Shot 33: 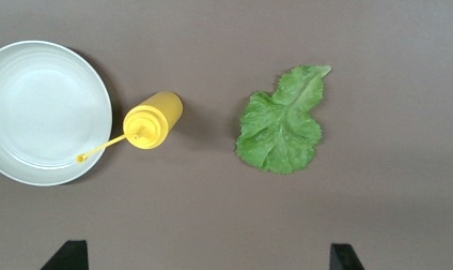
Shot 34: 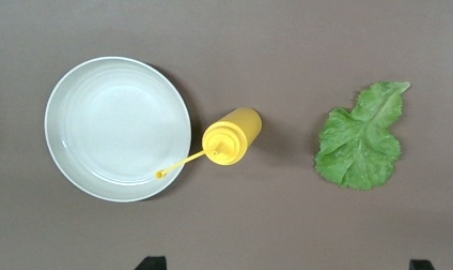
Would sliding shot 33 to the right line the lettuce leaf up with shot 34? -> yes
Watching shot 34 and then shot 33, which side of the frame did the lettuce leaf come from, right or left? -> right
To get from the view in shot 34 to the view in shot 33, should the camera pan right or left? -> right
